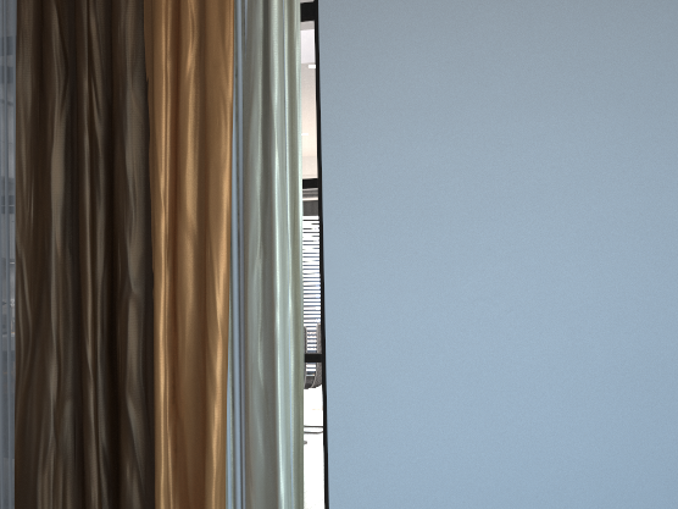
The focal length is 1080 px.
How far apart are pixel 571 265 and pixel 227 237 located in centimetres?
89

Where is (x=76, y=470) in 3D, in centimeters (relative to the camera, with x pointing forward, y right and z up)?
(298, -74, -61)

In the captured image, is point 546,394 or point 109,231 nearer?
point 546,394

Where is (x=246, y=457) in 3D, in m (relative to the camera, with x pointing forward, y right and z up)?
(2.92, -0.25, -0.55)

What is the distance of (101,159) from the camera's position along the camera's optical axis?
10.0ft

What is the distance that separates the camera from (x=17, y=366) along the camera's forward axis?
2.95 m

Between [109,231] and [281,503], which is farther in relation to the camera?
[109,231]

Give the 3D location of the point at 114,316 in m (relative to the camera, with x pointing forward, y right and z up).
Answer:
(2.99, -0.63, -0.17)

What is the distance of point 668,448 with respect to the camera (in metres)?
2.73

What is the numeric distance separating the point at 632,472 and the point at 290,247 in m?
1.03

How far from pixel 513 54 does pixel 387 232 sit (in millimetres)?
563

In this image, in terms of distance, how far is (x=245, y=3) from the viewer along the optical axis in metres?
2.97

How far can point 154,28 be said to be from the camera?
298 cm

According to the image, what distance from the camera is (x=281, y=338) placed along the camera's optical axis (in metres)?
2.84

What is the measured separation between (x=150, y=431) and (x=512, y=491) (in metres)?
0.98

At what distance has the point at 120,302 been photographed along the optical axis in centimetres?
297

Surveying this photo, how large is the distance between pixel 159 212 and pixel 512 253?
0.95m

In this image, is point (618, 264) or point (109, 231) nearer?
point (618, 264)

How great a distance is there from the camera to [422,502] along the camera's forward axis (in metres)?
2.87

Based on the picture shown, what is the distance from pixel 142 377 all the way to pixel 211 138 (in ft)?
2.26

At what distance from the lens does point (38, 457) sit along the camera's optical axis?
2929 mm
